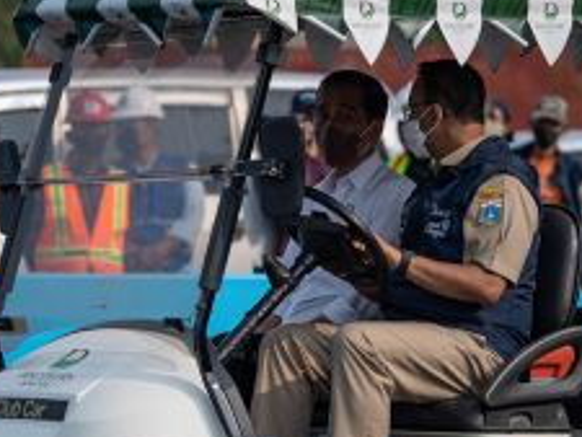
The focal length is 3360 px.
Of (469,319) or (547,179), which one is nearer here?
(469,319)

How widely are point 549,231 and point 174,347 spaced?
1.29 meters

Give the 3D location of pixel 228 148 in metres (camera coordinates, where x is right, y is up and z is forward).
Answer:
(-0.18, 0.21, 9.91)

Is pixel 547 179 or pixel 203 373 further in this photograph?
pixel 547 179

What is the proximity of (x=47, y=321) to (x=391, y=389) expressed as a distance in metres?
1.20

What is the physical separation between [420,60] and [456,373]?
118 centimetres

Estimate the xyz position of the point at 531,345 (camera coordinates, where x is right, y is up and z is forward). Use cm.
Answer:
(71, -37, 994)

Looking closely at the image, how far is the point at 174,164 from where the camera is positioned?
1015cm

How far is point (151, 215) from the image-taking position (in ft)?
34.0

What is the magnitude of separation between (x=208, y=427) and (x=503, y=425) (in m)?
0.97

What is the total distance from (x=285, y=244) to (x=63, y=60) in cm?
92

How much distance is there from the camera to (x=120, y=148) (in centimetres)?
1025

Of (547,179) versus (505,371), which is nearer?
(505,371)

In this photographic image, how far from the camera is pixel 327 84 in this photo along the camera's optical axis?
1006 cm

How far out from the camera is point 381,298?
9.92 meters

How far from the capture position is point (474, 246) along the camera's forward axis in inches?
388

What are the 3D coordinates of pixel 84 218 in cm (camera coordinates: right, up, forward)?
(-63, 0, 1027)

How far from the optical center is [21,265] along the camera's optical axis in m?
10.4

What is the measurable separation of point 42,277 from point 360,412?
4.11 ft

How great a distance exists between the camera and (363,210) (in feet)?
33.3

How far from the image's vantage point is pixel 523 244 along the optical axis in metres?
9.90
